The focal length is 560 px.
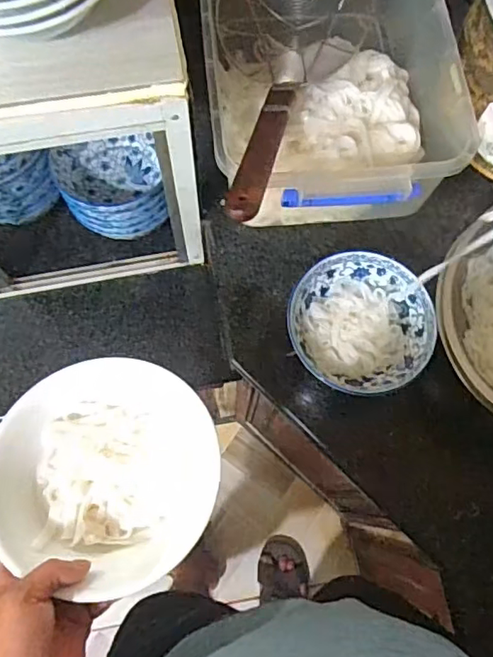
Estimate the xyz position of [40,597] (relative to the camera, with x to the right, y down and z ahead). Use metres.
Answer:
(-0.151, 0.198, 0.419)

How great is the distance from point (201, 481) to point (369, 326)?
0.962 ft

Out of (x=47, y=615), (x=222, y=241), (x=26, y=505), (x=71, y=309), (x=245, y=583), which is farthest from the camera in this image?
(x=245, y=583)

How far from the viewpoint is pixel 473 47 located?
0.65m

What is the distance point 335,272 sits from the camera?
2.248 feet

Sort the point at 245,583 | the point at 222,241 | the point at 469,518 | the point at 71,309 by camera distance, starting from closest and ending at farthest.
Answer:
the point at 469,518 → the point at 222,241 → the point at 71,309 → the point at 245,583

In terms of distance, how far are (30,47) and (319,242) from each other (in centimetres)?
41.2

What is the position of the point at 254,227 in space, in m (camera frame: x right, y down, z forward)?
(0.011, -0.136, 0.743)

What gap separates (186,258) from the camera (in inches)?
33.85

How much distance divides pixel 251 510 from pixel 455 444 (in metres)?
0.68

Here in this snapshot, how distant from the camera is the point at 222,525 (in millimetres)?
1243

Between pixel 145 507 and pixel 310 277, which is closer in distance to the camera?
pixel 145 507

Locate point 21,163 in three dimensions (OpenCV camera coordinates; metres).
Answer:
(-0.298, -0.219, 0.741)

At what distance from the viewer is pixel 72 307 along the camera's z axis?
87.7 centimetres

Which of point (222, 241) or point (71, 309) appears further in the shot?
point (71, 309)

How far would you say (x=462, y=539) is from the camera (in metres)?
0.65

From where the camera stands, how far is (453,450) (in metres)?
0.69

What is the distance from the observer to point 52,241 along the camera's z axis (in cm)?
90.9

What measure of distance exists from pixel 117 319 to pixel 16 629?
52.3 cm

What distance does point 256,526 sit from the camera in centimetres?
125.8

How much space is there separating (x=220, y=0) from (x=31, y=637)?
775 mm

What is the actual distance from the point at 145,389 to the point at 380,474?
31.9 centimetres

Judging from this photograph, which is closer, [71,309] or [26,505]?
[26,505]
